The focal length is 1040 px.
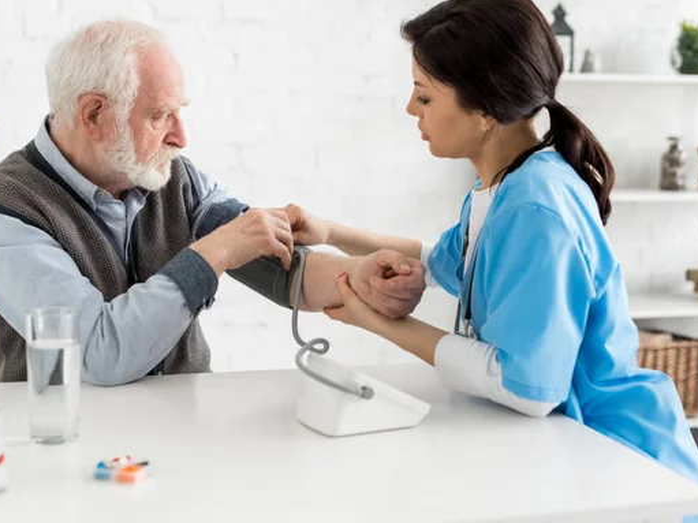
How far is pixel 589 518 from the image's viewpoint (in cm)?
113

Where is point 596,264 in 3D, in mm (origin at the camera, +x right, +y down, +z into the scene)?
(353, 4, 1497)

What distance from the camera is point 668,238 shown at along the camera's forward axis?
3884 mm

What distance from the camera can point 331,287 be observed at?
6.26ft

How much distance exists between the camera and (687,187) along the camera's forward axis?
3.85 meters

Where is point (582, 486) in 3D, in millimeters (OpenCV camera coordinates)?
(266, 257, 1195)

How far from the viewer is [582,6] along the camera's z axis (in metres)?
3.67

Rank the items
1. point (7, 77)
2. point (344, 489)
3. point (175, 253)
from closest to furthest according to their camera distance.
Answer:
1. point (344, 489)
2. point (175, 253)
3. point (7, 77)

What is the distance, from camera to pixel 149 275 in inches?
75.5

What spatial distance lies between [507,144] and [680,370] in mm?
2248

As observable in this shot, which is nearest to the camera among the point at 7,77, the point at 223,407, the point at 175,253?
the point at 223,407

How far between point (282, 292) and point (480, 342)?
2.08 feet

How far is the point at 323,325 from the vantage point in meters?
3.50

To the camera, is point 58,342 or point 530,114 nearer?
point 58,342

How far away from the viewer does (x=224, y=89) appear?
334 cm

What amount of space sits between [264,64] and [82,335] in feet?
6.30

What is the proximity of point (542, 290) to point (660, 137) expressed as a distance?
262 cm

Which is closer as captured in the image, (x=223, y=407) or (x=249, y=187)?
(x=223, y=407)

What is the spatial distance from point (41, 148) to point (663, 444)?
116 cm

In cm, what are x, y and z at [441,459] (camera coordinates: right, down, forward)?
(11, 24, 127)

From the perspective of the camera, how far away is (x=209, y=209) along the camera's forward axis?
6.90 feet

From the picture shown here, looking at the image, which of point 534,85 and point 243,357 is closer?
point 534,85

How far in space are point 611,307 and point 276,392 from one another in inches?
20.1
